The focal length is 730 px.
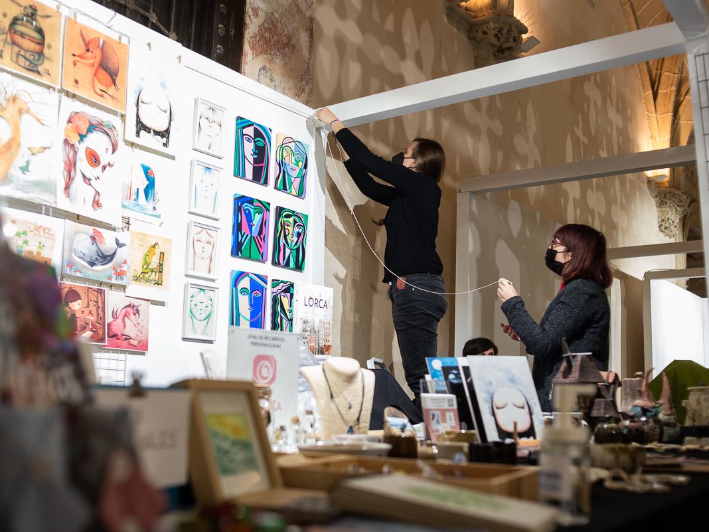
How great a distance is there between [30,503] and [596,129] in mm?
10679

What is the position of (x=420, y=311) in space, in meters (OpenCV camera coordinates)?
(0.39, 0.27, 4.34)

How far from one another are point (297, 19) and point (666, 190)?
10460mm

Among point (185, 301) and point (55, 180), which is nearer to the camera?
point (55, 180)

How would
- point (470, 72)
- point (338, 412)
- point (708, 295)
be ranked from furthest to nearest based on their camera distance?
point (470, 72), point (708, 295), point (338, 412)

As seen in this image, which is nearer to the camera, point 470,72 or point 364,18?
point 470,72

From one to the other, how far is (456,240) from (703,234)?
9.58ft

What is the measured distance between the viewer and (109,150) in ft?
10.2

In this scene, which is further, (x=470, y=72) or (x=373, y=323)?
(x=373, y=323)

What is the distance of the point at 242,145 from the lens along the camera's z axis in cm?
393

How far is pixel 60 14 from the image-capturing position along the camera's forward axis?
2958 mm

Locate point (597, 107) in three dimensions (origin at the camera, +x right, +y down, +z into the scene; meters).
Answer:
(3.49, -2.26, 10.49)

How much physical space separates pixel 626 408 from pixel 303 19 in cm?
333

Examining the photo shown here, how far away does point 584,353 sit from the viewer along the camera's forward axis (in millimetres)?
2552

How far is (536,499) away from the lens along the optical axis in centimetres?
122

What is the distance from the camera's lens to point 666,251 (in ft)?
28.7

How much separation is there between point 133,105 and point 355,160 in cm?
151

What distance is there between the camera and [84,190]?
118 inches

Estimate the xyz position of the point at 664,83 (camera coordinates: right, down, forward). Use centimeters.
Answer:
(541, -319, 1278)

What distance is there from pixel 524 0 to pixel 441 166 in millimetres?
4498

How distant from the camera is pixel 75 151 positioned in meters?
2.97

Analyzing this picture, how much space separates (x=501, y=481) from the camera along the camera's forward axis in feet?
3.66

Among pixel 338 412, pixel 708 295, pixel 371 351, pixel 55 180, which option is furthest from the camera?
pixel 371 351
